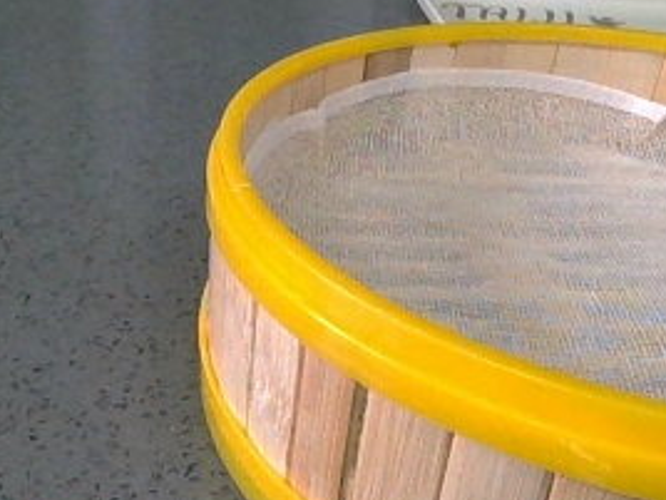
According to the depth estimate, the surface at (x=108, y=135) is 15.9 inches from the camera.
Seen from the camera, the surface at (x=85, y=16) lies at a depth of 22.1 inches.
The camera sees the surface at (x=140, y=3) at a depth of 23.3 inches.
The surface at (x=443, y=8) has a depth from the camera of 24.6 inches.
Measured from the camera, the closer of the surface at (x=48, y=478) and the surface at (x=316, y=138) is the surface at (x=48, y=478).
